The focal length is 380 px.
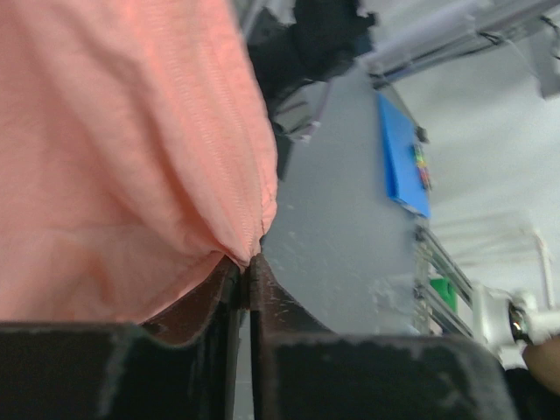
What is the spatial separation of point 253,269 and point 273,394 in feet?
0.292

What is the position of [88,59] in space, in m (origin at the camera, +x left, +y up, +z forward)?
(0.076, 0.060, 0.146)

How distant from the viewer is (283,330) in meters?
0.075

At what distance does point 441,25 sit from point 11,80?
0.684 m

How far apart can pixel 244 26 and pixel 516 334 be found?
0.774 metres

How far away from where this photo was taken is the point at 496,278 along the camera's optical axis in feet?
5.061

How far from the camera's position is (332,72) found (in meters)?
0.397

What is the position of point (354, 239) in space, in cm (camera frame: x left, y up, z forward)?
(-10.8, -4.3, 55.8)

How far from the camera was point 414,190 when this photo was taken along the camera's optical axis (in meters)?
0.744

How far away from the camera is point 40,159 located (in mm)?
173

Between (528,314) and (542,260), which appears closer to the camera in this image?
(528,314)

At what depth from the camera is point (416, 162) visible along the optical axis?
795mm

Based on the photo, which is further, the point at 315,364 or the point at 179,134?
the point at 179,134

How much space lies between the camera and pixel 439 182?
132.1cm

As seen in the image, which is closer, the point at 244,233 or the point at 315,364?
the point at 315,364

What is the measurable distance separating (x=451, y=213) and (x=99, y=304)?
1501 mm

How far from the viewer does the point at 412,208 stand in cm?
72.5

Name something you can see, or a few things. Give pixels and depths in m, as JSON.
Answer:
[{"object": "jacket", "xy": [67, 157], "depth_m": 0.173}]
